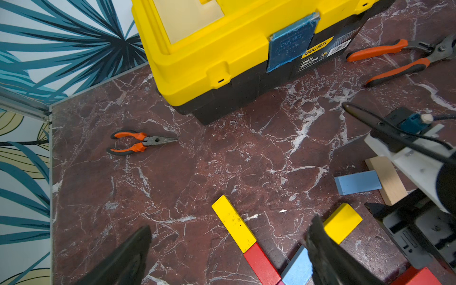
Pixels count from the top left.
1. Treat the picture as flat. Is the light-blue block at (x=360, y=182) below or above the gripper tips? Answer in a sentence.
In the picture, the light-blue block at (x=360, y=182) is above the gripper tips.
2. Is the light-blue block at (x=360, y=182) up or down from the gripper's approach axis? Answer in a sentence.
For pointing at the light-blue block at (x=360, y=182), the required vertical shift in the gripper's own frame is down.
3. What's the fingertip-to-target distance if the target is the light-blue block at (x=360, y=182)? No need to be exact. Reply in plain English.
Straight-line range from the fingertips to the light-blue block at (x=360, y=182): 28cm.
